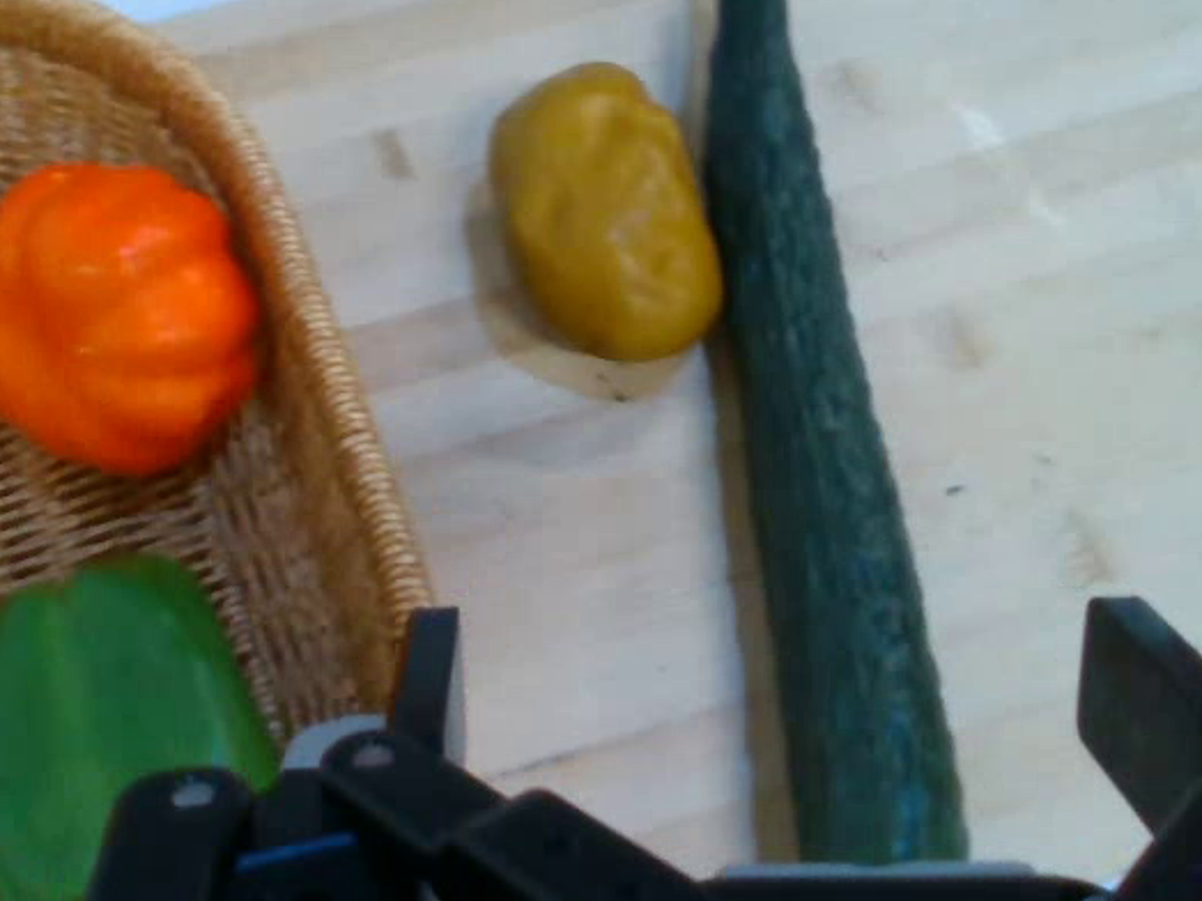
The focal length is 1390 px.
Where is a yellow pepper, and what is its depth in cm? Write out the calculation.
Pixel: (589, 162)
Edge pixels: (558, 75), (652, 357)
Span in the image = √((652 − 558)² + (357 − 75)²) = 297 px
Actual span ≈ 8.6 cm
Distance = focal length × actual span / span in the image = 1390 × 8.6 / 297 = 40.2 cm
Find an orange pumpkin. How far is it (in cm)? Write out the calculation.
Pixel: (109, 311)
Edge pixels: (25, 431), (199, 194)
Span in the image = √((199 − 25)² + (431 − 194)²) = 294 px
Actual span ≈ 7.6 cm
Distance = focal length × actual span / span in the image = 1390 × 7.6 / 294 = 35.9 cm
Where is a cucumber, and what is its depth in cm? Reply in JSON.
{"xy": [869, 755], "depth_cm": 32.5}
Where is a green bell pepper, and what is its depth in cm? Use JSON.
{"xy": [99, 681], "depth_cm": 30.4}
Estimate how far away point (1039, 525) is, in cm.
39.1
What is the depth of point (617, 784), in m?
0.361
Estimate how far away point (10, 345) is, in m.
0.354
